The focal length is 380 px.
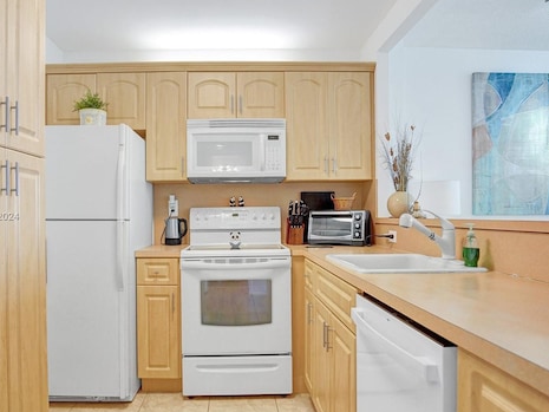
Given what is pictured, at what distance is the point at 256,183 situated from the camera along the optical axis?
306 cm

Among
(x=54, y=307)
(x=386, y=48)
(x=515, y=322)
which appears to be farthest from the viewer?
(x=386, y=48)

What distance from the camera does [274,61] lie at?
2.90 metres

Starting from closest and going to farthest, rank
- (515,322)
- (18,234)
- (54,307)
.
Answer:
(515,322) → (18,234) → (54,307)

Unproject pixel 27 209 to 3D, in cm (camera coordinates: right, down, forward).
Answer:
(-93, 1, 135)

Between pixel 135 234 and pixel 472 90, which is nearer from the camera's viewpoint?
pixel 135 234

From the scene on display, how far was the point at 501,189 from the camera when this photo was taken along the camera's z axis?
3141 millimetres

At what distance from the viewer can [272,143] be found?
2805 millimetres

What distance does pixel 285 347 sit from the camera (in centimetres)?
245

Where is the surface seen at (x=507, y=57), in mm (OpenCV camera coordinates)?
(1888, -1213, 3281)

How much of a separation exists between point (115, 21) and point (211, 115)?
2.91 feet

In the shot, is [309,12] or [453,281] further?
[309,12]

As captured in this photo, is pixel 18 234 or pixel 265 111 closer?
pixel 18 234

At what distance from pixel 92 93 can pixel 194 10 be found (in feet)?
3.24

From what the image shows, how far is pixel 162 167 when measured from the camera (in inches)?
109

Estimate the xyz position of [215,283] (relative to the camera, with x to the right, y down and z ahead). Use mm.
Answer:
(-389, 508, 2410)

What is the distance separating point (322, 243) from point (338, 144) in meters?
0.77

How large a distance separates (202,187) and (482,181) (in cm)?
225

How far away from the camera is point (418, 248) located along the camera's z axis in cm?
217

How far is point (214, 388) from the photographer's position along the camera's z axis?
2.35 meters

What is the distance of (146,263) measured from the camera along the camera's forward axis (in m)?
2.41

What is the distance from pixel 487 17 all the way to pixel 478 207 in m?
1.38

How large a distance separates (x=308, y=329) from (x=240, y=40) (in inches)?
84.2
